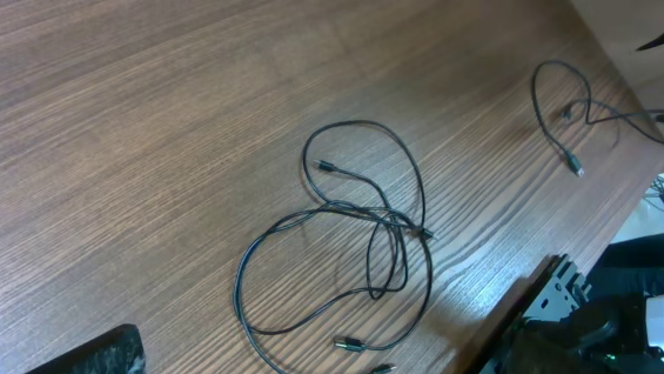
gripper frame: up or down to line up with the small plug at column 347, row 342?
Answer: It's down.
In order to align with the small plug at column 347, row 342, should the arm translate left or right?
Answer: Right, no doubt.
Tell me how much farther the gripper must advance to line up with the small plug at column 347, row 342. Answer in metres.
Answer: 0.233 m or so.
